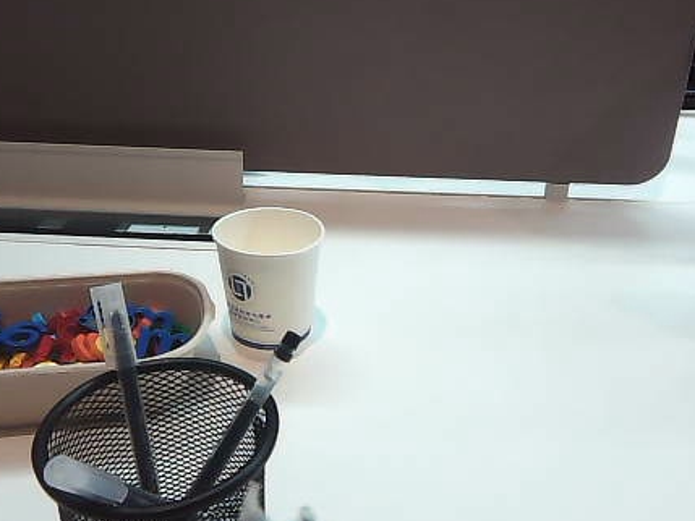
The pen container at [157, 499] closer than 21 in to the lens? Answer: yep
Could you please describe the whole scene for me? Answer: The photo shows a white desk with a dark brown panel standing behind it. A white paper cup with a dark logo stands near a beige tray of colourful letter- and number-shaped pieces. In front is a black mesh pen holder with a few pens in it.
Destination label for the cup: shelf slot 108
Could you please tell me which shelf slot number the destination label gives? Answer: The label gives shelf slot 108.
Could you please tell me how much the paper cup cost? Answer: Sorry, the photo can't show that.
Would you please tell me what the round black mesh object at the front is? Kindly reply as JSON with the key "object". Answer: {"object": "pen holder"}
